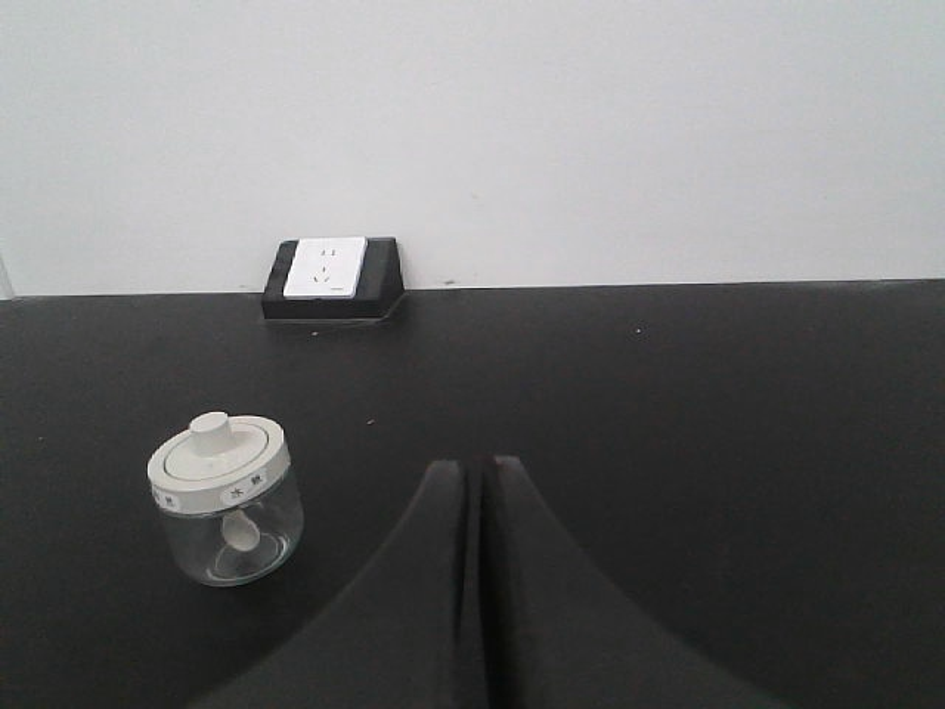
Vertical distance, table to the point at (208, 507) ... 6.8 cm
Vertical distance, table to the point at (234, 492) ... 7.3 cm
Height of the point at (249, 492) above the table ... 6.9 cm
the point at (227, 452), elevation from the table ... 8.3 cm
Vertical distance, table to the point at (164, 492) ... 7.7 cm
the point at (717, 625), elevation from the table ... 0.0 cm
